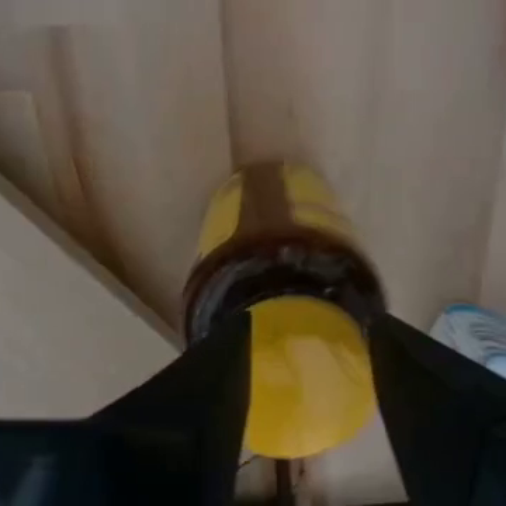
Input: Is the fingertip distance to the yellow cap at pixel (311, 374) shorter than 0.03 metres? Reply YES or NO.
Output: YES
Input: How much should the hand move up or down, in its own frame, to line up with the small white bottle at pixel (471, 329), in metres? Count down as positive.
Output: 0.070
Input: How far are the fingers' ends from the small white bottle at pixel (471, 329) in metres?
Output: 0.177
